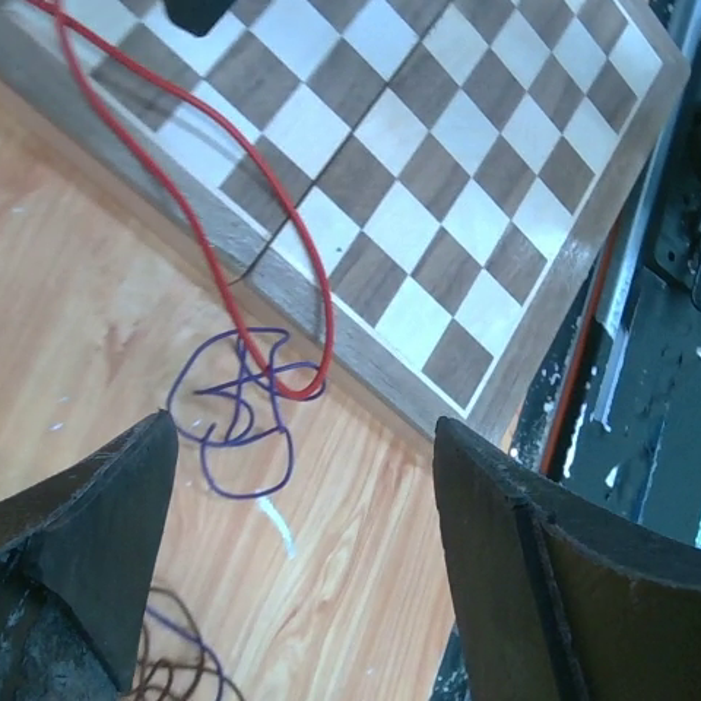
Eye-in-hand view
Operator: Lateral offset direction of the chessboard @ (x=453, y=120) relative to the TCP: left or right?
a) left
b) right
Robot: b
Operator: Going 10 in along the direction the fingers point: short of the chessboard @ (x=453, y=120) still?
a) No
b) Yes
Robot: a
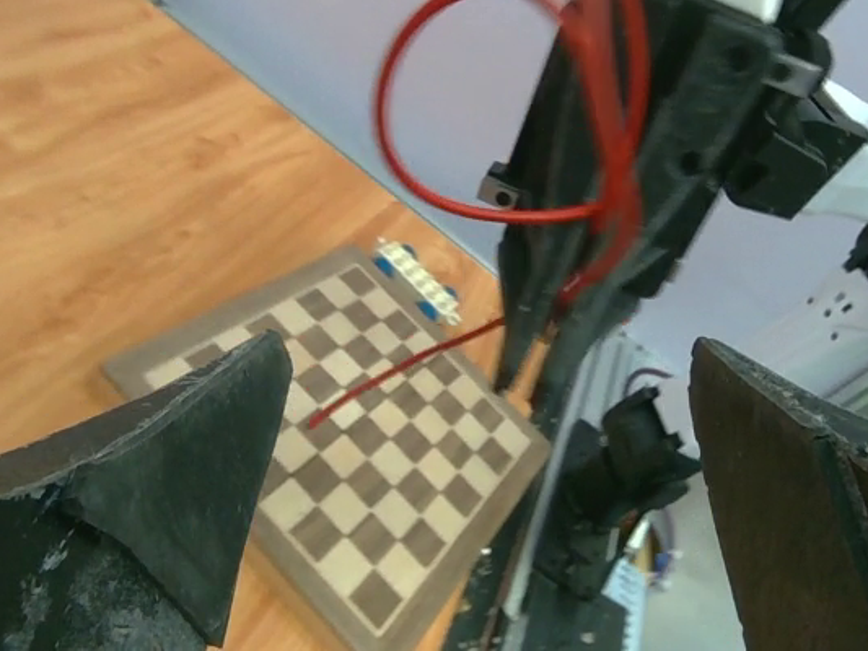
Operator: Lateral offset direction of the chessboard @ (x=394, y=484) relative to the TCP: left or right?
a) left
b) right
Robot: a
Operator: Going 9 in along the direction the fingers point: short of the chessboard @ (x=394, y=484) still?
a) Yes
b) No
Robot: b
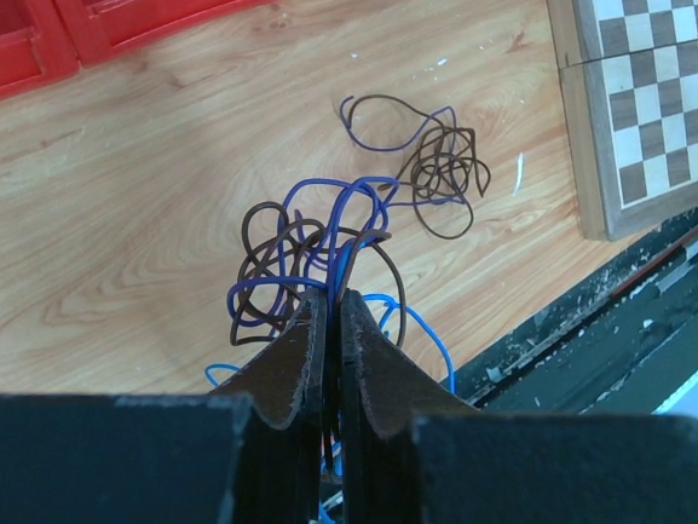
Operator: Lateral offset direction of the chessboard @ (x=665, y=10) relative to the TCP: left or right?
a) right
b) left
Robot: a
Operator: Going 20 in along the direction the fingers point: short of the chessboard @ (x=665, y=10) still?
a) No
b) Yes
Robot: a
